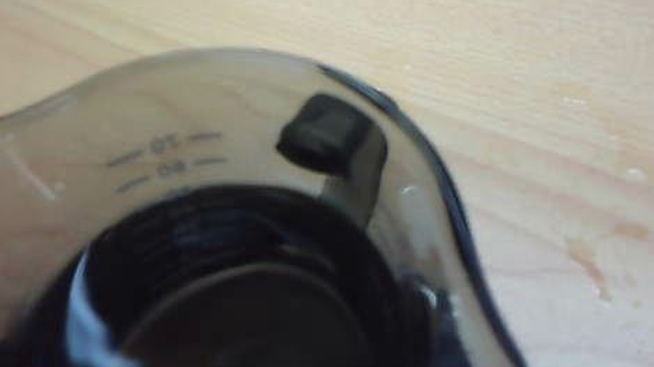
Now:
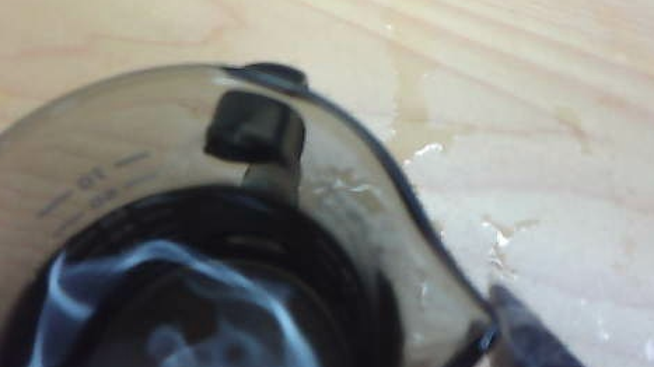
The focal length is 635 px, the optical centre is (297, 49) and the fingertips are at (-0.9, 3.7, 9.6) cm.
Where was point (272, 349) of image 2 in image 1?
out of view
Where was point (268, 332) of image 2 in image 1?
out of view
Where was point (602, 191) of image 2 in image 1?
[629, 350]
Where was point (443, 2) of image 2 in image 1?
[429, 110]
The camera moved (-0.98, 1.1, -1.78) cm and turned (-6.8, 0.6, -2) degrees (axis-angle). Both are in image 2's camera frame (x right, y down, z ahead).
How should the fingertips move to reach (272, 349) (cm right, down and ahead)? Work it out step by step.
Match in image 1: out of view, so can't triangulate
Depth ≈ 10.5 cm
Right of the camera = (x - centre x) · depth / focal length = (272 - 297) · 10.5 / 635 = -0.4 cm
Down from the camera = (y - centre y) · depth / focal length = (349 - 49) · 10.5 / 635 = 5.0 cm
From the fingertips = (right, down, depth) - fingertips = (-0.4, 5.0, 10.5) - (-0.9, 3.7, 9.6) = (0.5, 1.3, 0.9) cm
Would the fingertips close on that exact spot? maybe
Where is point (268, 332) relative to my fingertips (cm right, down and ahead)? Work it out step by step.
Match in image 1: out of view, so can't triangulate
Depth ≈ 10.6 cm
Right of the camera = (x - centre x) · depth / focal length = (268 - 297) · 10.6 / 635 = -0.5 cm
Down from the camera = (y - centre y) · depth / focal length = (332 - 49) · 10.6 / 635 = 4.7 cm
From the fingertips = (right, down, depth) - fingertips = (-0.5, 4.7, 10.6) - (-0.9, 3.7, 9.6) = (0.4, 1.0, 1.0) cm
Would the fingertips close on that exact spot? maybe
